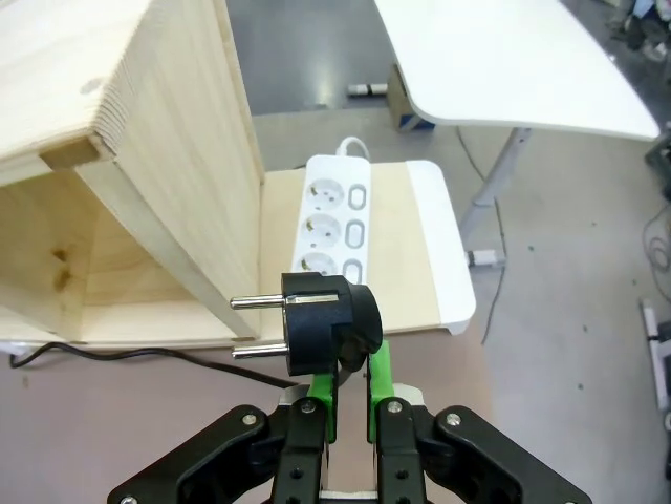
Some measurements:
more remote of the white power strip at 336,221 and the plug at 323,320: white power strip
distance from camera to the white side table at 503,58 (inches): 25.5
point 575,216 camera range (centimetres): 152.2
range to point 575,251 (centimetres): 144.9
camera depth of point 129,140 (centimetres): 11.5
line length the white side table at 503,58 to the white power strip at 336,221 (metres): 0.582
